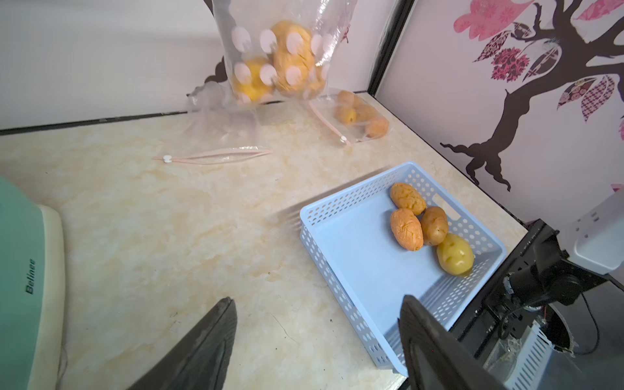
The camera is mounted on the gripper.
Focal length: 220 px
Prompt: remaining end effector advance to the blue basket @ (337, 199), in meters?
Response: 0.308 m

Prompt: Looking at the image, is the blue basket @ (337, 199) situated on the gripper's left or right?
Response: right

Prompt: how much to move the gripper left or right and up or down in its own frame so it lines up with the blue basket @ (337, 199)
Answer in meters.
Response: right by 0.045 m, then down by 0.124 m

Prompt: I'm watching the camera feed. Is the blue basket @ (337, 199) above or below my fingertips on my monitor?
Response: above

